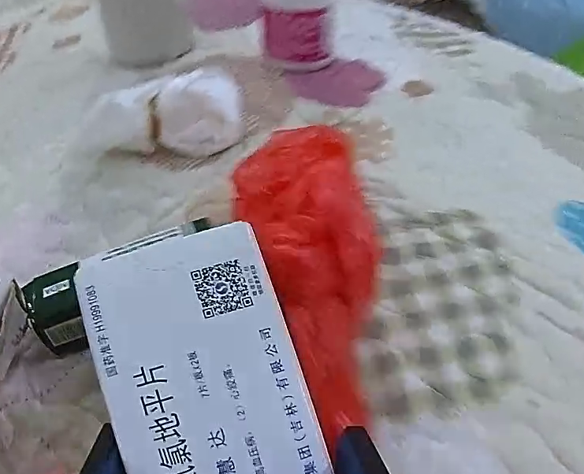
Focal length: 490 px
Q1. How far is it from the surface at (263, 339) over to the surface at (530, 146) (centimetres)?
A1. 23.2 centimeters

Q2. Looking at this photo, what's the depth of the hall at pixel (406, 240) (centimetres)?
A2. The camera can't see the hall from here.

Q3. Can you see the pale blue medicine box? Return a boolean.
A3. true

